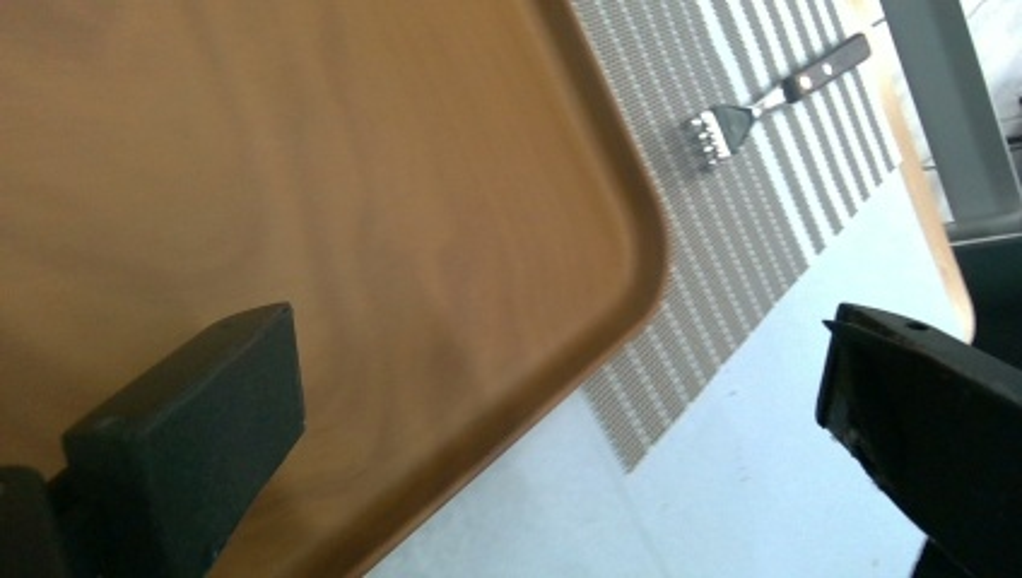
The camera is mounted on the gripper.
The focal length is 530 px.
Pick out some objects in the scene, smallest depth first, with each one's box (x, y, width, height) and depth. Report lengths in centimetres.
1. brown wooden tray: [0, 0, 665, 576]; 14.8 cm
2. striped gray placemat: [574, 0, 323, 470]; 22.8 cm

